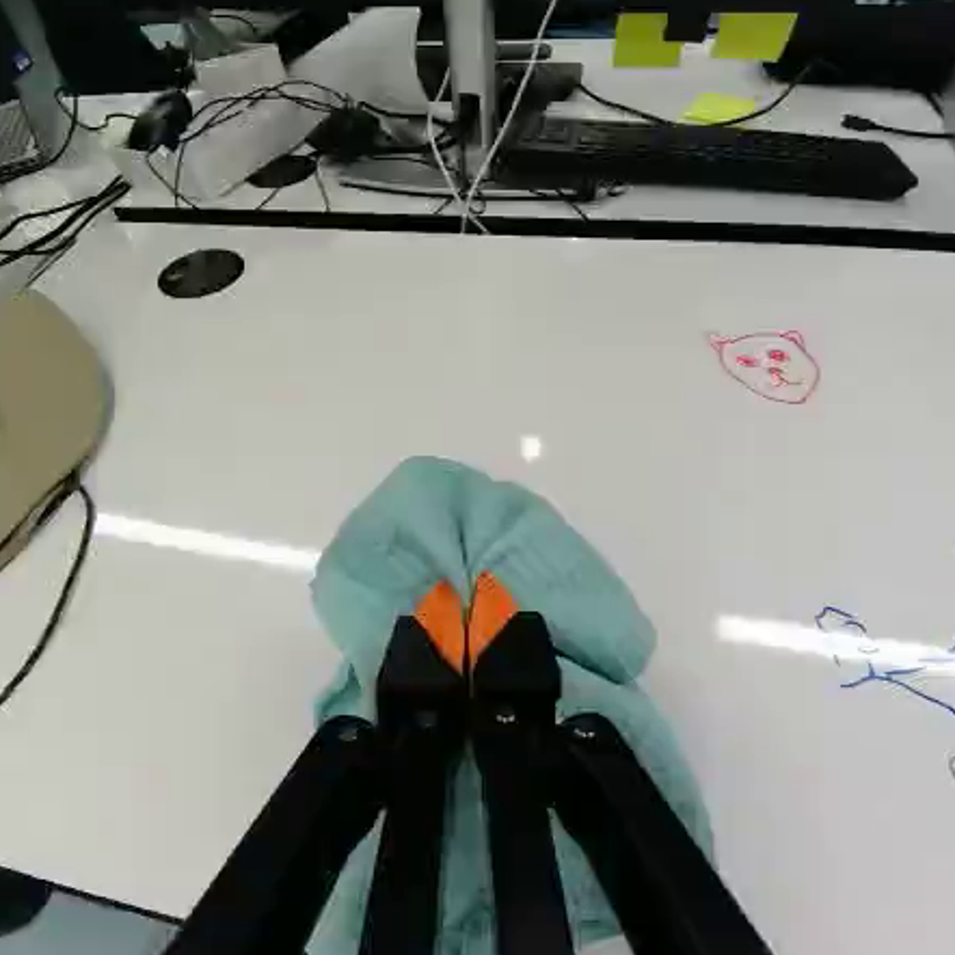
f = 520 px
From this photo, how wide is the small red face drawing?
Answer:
73 millimetres.
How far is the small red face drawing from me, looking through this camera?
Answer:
416 millimetres.
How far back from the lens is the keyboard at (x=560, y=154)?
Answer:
567 millimetres.
